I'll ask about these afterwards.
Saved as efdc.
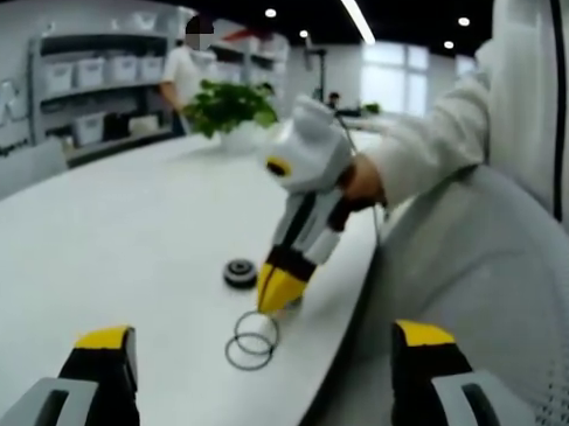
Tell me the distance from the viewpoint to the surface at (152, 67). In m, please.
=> 1.857 metres
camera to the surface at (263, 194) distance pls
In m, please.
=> 0.568 metres
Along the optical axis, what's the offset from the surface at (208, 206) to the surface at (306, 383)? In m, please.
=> -0.313 metres
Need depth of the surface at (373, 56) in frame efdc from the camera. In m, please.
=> 4.195 metres
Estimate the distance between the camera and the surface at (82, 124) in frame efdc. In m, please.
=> 1.594 metres
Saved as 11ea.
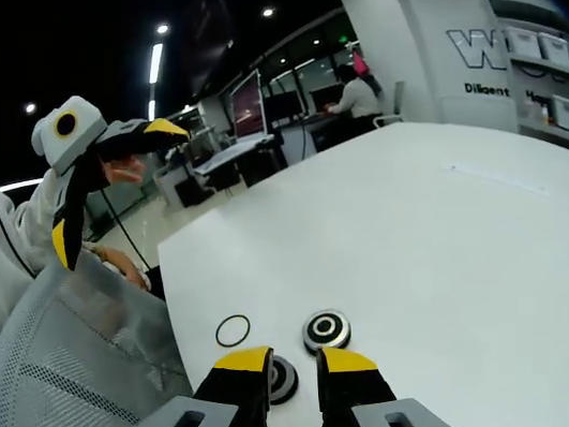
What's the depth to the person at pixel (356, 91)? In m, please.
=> 1.849 metres
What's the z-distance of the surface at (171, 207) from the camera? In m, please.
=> 3.887 metres
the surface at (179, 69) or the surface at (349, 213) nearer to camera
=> the surface at (349, 213)
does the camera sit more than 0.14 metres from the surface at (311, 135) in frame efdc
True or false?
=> true
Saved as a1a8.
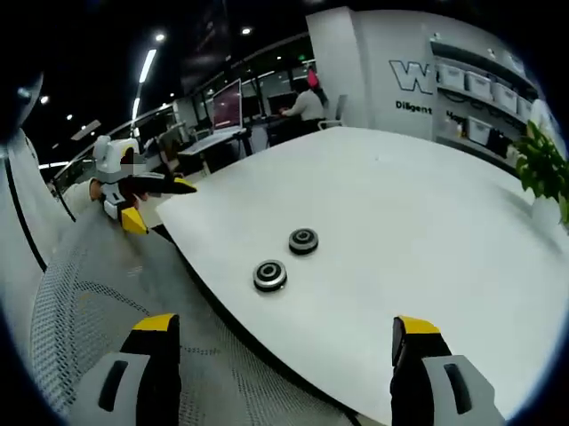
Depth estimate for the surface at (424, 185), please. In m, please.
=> 0.377 metres
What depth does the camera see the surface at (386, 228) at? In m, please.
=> 0.283 metres
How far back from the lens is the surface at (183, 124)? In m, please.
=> 3.411 metres
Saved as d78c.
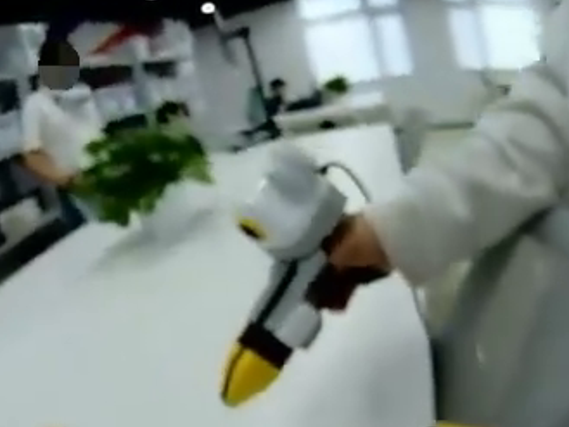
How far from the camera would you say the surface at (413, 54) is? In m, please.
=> 4.537 metres
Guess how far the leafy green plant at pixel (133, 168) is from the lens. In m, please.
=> 0.808 metres
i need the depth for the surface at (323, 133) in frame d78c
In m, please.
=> 1.898 metres
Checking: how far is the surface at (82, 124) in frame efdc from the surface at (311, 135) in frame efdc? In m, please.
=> 2.421 metres
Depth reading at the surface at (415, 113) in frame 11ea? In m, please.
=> 1.892 metres
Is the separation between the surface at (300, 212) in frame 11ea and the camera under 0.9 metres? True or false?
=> true
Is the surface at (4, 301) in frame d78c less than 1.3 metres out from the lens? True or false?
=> true
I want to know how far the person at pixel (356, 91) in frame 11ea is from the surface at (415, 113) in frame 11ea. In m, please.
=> 0.668 metres
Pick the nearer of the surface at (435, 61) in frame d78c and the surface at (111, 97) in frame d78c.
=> the surface at (111, 97) in frame d78c
